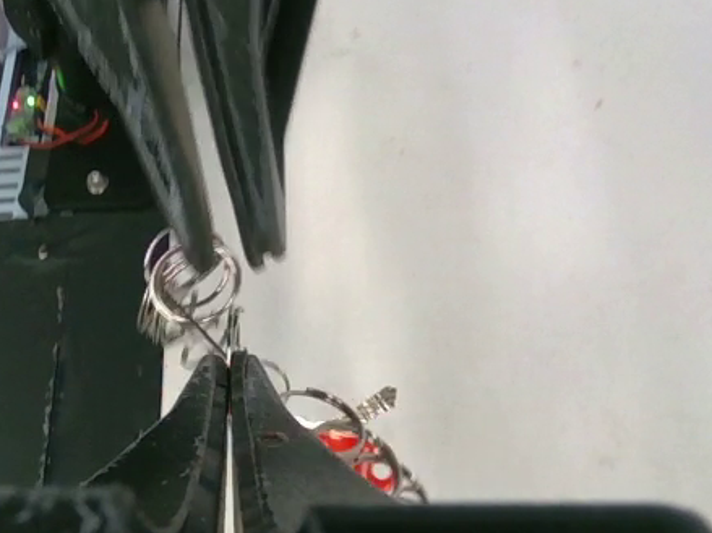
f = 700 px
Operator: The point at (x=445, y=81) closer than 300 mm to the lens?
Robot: no
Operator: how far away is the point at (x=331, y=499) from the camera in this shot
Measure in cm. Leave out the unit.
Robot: 7.5
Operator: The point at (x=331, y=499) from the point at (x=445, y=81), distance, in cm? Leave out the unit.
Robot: 44.0
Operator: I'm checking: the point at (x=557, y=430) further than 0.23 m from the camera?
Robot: yes
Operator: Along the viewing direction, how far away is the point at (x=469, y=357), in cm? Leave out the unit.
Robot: 39.6
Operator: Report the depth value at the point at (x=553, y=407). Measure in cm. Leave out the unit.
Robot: 38.7
